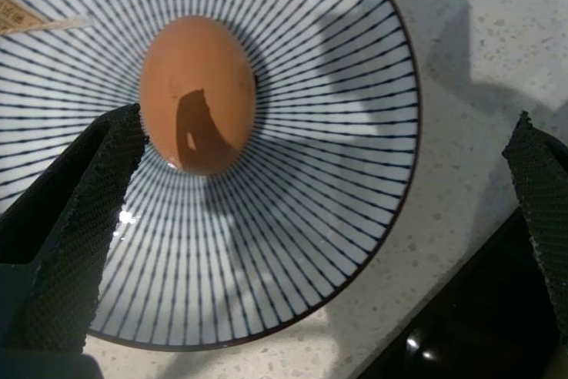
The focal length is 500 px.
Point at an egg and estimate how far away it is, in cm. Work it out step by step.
Location: (195, 78)
Edge pixels: (197, 16), (197, 173)
Size in the image = 173 − 16 = 157 px
Physical size ≈ 5.5 cm
Distance from the camera = focal length × physical size / size in the image = 500 × 5.5 / 157 = 17.5 cm
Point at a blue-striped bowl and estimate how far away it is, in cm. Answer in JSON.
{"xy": [247, 242], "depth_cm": 20.8}
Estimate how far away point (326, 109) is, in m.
0.217
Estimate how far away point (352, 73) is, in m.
0.216
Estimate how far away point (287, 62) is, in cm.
21.6
